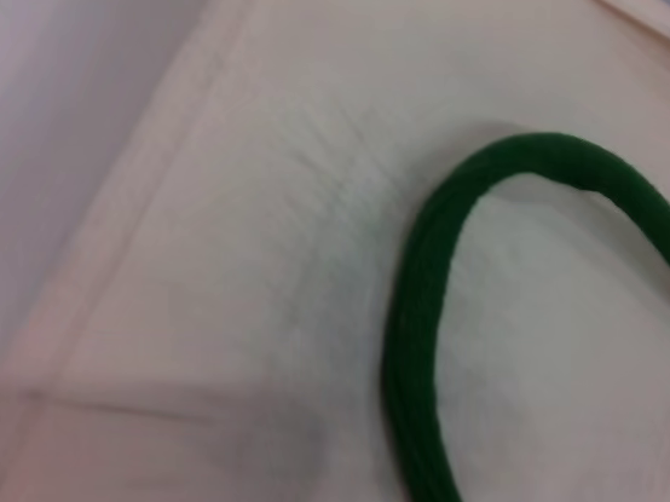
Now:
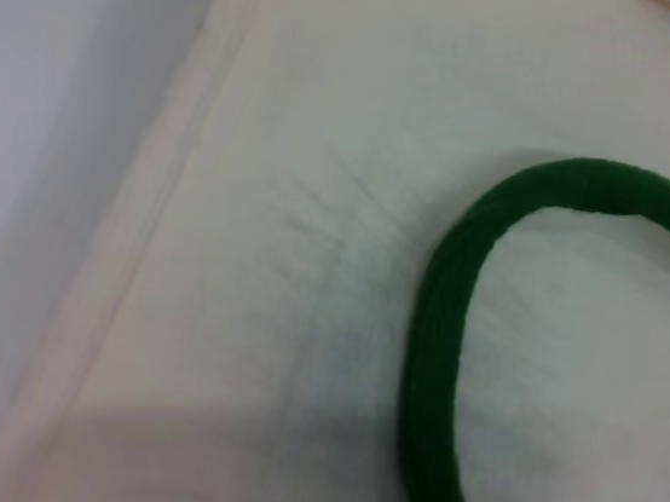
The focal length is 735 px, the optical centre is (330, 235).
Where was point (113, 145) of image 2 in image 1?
[150, 74]
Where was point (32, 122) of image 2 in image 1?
[80, 43]
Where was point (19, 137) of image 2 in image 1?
[68, 54]
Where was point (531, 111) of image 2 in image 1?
[507, 98]
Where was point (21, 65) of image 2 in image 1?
out of view
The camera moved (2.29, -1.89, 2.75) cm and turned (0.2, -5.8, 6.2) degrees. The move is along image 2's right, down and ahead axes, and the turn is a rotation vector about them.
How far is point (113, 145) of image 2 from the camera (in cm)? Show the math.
In image 1: (150, 74)
Lens distortion: small
With the camera's turn undone = (150, 74) rotated by (-0.2, 5.8, -6.2) degrees = (211, 96)
Disparity in x = 211 - 113 = 98 px
Pixels from centre = 211 - 330 = -119 px
Depth = (focal length * move right - pixels from centre * move ahead) / disparity = (735 * 2.29 - (-119) * 2.75) / 98 = (1683.15 - (-327.25)) / 98 = 2010.4 / 98 = 20.5 cm
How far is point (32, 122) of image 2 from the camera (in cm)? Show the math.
In image 1: (80, 43)
Lens distortion: small
With the camera's turn undone = (80, 43) rotated by (-0.2, 5.8, -6.2) degrees = (142, 75)
Disparity in x = 142 - 32 = 110 px
Pixels from centre = 142 - 330 = -188 px
Depth = (focal length * move right - pixels from centre * move ahead) / disparity = (735 * 2.29 - (-188) * 2.75) / 110 = (1683.15 - (-517)) / 110 = 2200.15 / 110 = 20.0 cm
